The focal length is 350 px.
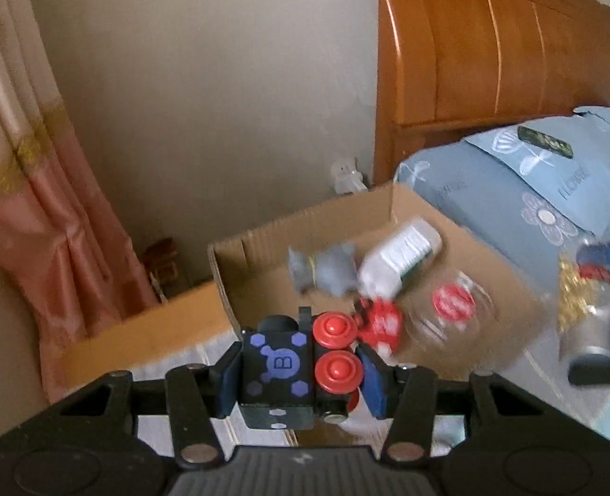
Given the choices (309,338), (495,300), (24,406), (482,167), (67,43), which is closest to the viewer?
(309,338)

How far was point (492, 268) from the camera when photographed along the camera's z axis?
1.058 feet

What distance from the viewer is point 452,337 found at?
304 millimetres

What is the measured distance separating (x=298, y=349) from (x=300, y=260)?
0.225 metres

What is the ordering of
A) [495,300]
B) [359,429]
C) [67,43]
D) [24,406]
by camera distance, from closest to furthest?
[359,429] → [495,300] → [24,406] → [67,43]

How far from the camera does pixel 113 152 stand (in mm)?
716

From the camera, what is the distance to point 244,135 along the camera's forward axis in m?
0.847

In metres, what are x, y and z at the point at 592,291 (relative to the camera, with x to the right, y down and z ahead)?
(0.160, 0.022, 0.146)

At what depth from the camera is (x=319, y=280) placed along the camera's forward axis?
0.357 m

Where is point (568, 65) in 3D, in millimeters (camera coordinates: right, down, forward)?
(957, -684, 880)

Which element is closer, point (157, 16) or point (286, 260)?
point (286, 260)

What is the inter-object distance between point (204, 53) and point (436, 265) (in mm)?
656

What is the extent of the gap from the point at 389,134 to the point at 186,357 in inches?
27.69

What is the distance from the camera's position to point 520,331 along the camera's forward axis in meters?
0.247

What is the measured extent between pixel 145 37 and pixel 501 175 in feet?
2.858

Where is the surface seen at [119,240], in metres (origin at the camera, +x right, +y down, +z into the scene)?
(-0.381, -0.019, 0.654)

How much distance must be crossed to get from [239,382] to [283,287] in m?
0.266

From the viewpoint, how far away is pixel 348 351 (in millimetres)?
138

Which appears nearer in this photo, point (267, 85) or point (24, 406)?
point (24, 406)

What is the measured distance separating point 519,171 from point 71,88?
3.409 ft

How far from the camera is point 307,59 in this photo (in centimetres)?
78.2

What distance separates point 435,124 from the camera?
0.797m

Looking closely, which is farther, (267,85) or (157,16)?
(267,85)
